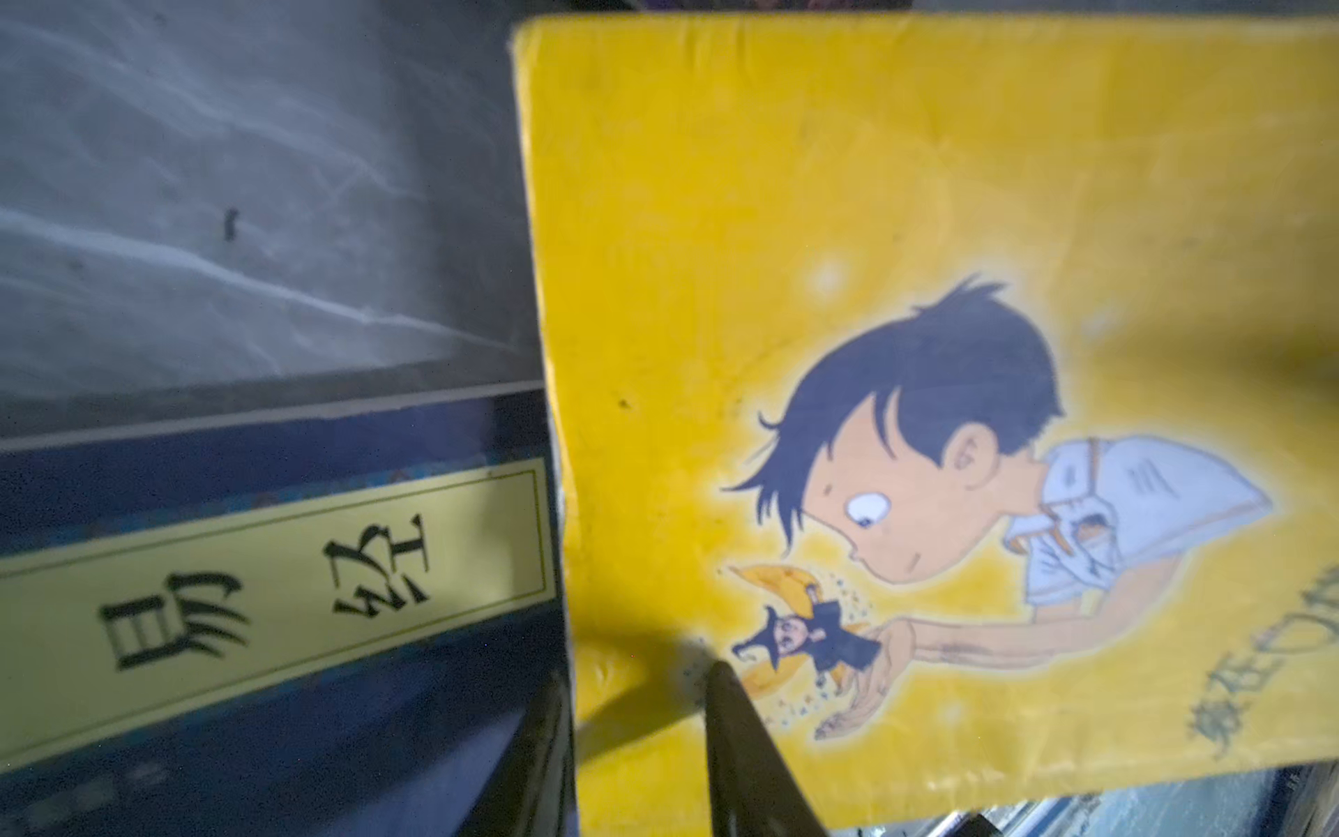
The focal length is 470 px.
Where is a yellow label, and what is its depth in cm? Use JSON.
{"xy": [155, 623], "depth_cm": 7.2}
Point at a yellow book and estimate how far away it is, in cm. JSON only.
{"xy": [936, 268], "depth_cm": 7.2}
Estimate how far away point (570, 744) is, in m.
0.070
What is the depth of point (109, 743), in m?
0.072
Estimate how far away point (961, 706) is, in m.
0.101
